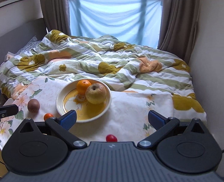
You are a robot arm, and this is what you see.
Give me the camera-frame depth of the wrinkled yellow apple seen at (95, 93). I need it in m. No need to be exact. 0.35 metres
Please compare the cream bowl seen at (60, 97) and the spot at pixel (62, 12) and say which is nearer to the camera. the cream bowl seen at (60, 97)
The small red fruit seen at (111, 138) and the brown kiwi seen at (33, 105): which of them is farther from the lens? the brown kiwi
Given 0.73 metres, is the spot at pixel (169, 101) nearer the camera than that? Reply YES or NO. YES
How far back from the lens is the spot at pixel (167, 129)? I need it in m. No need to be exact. 0.07 metres
